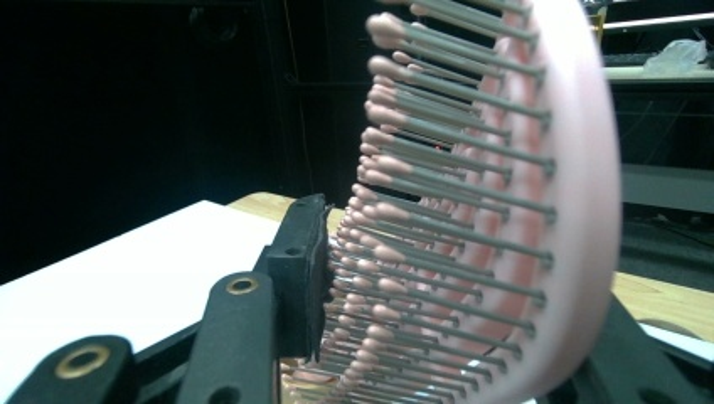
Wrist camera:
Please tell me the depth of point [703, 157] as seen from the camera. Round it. ~49 in
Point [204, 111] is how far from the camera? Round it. ~48 in
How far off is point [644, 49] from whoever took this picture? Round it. ~46 in
